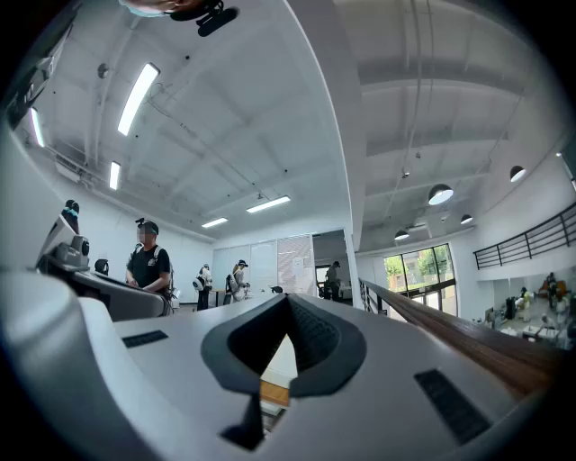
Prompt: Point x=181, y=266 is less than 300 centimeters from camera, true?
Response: no

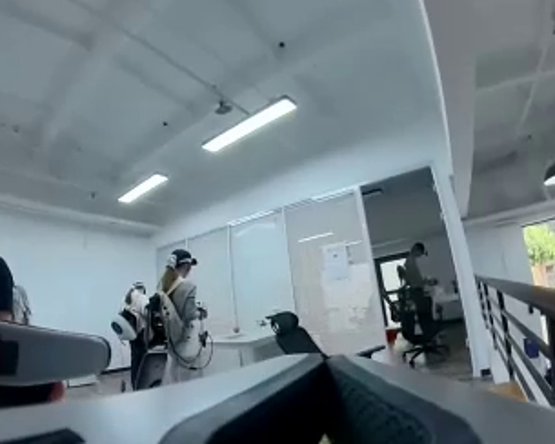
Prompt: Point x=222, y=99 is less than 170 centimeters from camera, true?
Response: no

